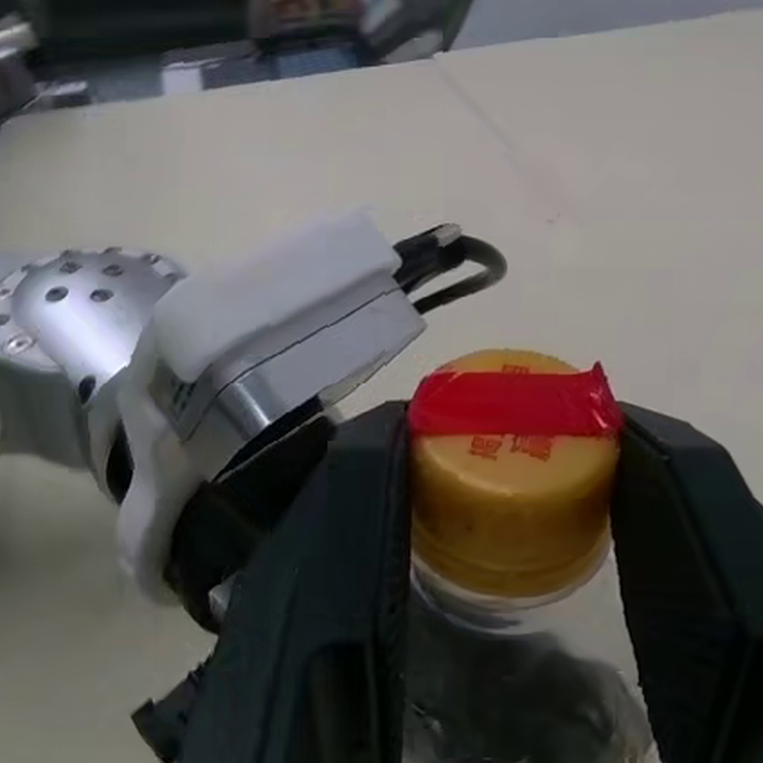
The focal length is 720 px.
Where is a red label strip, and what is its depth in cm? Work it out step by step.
Location: (456, 403)
Endpoints: (412, 400), (614, 400)
Apparent size = 614 - 412 = 202 px
Real size: about 2.6 cm
Distance = focal length * real size / apparent size = 720 * 2.6 / 202 = 9.3 cm
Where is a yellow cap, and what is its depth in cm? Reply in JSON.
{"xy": [511, 508], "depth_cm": 8.3}
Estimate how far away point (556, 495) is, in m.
0.082
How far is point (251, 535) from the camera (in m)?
0.147
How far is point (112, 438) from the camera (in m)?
0.192
